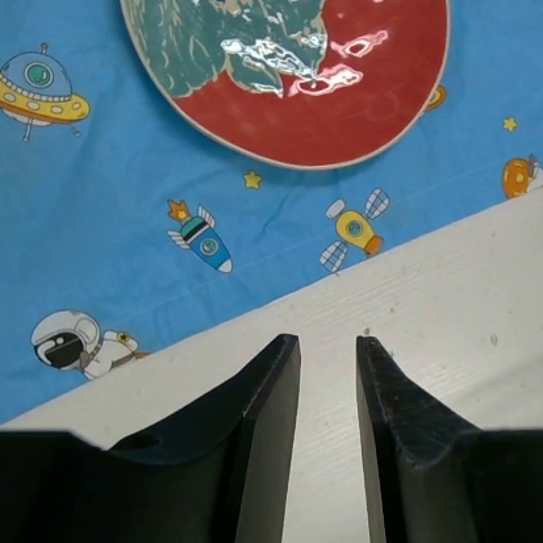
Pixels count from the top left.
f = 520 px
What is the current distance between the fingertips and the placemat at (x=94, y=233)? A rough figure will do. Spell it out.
twenty-two centimetres

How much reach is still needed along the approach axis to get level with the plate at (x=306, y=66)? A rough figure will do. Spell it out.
twenty-five centimetres

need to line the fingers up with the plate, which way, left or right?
left

